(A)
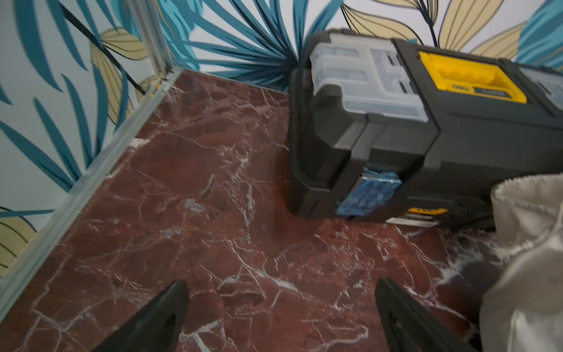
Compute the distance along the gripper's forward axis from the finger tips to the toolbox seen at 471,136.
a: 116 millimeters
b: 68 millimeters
a
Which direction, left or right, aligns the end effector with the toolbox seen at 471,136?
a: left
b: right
b
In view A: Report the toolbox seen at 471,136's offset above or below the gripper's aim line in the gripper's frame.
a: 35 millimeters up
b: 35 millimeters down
a
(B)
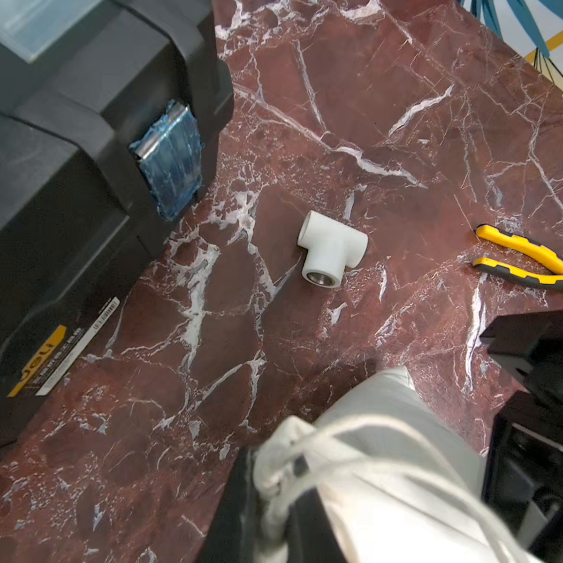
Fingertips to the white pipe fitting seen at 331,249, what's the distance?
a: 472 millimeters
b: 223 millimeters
b
